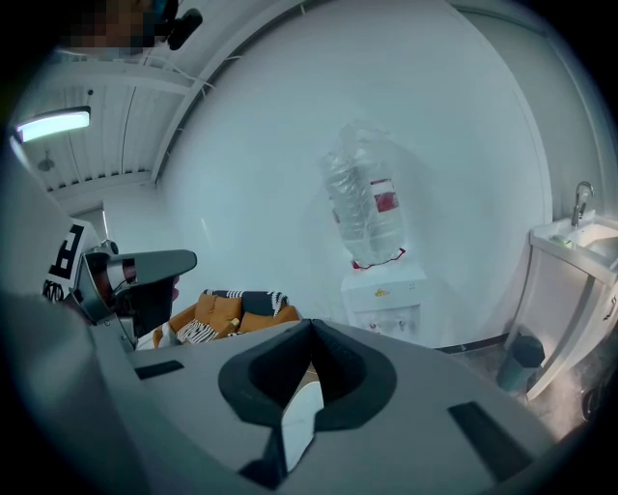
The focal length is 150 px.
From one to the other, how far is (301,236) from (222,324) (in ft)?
3.731

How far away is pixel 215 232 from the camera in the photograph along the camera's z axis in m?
1.263

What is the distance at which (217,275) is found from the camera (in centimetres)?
148.0

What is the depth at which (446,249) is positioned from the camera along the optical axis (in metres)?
0.547

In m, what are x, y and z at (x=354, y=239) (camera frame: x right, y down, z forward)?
(0.149, -0.035, 0.491)

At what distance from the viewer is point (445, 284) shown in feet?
1.918

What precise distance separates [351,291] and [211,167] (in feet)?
4.820

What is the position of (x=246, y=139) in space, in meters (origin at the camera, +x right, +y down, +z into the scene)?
(-0.454, -0.765, 0.825)

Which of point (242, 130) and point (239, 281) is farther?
point (239, 281)

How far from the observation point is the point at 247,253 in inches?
44.61

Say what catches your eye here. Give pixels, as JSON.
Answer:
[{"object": "slipper", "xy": [299, 410]}]

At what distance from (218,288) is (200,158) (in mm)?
1461

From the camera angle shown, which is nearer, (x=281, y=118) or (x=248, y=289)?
(x=281, y=118)

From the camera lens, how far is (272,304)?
1.073 m

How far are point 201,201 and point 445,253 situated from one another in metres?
1.980

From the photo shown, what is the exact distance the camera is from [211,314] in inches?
54.61

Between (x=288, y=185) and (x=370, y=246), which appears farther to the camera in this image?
(x=288, y=185)

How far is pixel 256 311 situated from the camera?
1150mm
